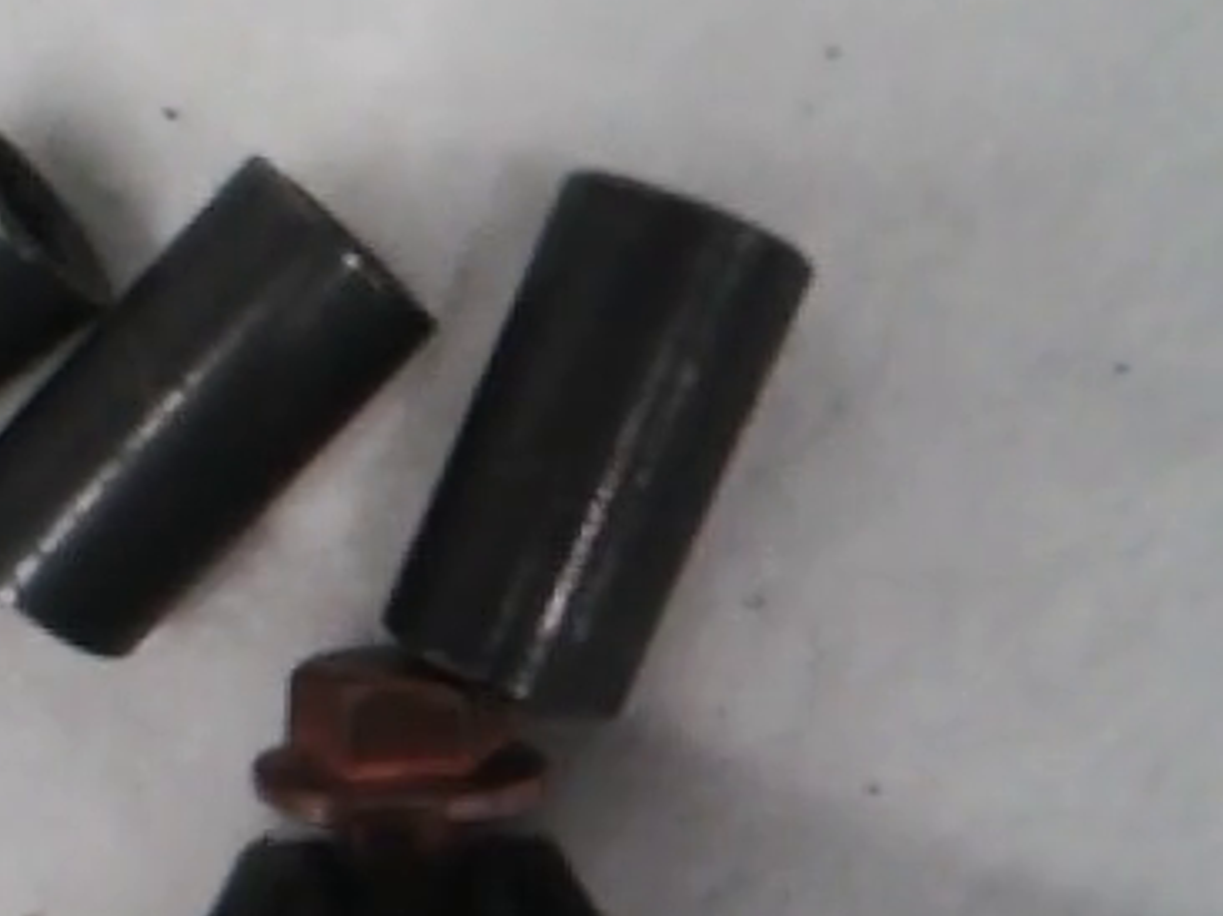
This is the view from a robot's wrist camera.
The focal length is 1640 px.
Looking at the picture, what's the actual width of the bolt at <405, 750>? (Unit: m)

0.012

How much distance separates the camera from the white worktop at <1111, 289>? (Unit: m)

0.115

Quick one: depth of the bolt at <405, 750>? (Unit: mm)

106

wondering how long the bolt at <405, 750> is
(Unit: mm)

16

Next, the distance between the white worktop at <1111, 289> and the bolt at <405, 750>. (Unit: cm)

5.8

